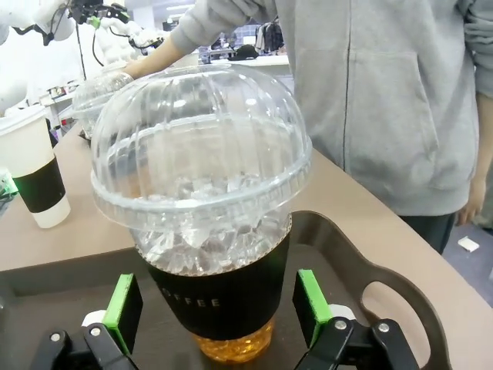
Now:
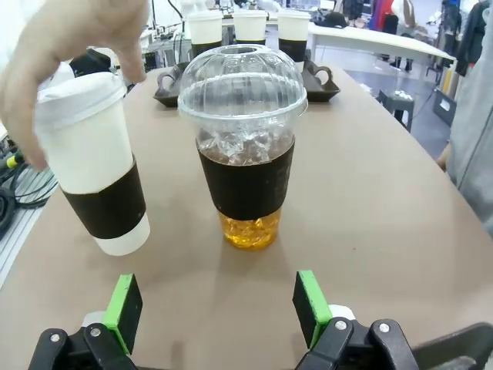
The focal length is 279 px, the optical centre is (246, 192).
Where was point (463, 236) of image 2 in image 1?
[309, 173]
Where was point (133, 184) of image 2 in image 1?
[54, 171]
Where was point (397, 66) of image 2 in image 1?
hidden
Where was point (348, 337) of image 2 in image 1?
on the gripper
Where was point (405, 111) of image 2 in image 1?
hidden
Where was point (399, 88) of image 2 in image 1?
hidden
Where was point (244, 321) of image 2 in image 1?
[122, 242]
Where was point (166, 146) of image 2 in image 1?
[86, 165]
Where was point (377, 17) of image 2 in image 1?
hidden
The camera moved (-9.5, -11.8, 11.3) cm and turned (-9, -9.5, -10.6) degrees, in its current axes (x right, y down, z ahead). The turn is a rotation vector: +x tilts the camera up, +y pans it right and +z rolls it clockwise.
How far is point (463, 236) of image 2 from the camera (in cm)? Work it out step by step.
Match in image 1: (309, 173)
Lens distortion: too large to triangulate
Depth ≈ 26.0 cm
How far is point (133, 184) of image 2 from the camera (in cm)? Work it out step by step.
Match in image 1: (54, 171)
Lens distortion: too large to triangulate
Depth ≈ 23.3 cm
